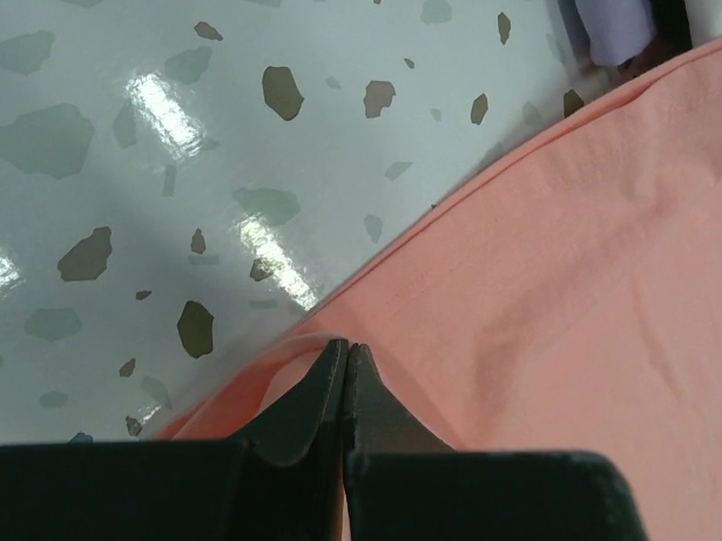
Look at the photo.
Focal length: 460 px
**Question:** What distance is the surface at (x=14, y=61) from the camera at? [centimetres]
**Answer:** roughly 13.6 centimetres

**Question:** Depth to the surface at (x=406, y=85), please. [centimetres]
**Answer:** roughly 18.7 centimetres

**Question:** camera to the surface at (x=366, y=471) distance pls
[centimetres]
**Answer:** roughly 3.2 centimetres

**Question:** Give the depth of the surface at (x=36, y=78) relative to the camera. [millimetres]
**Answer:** roughly 139 millimetres

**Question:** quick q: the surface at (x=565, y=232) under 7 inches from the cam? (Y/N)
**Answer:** N

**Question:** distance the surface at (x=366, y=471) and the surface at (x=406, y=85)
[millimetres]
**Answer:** roughly 181 millimetres

